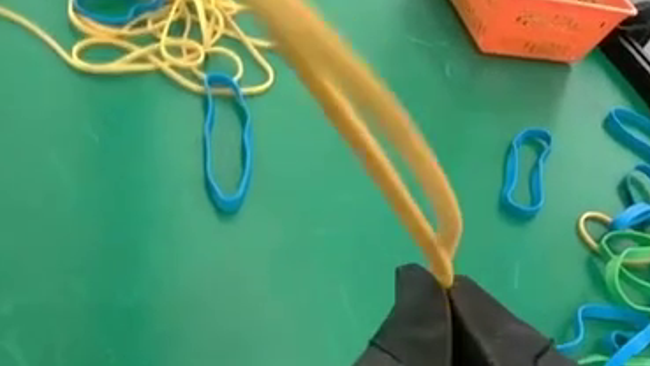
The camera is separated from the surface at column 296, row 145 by 29 centimetres.
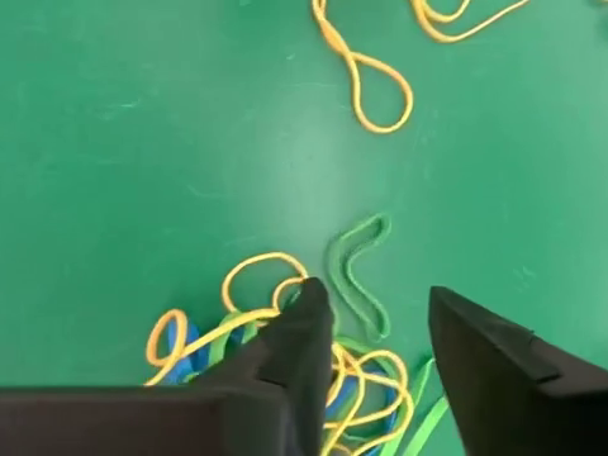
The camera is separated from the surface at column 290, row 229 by 21 centimetres.
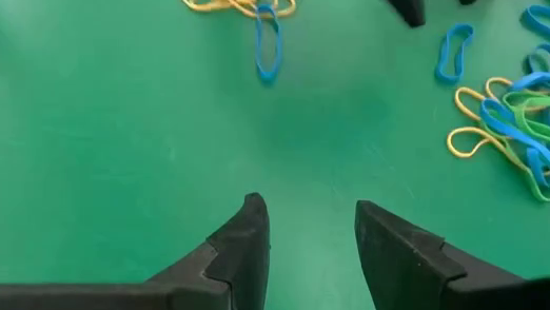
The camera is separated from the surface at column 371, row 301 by 20 centimetres.
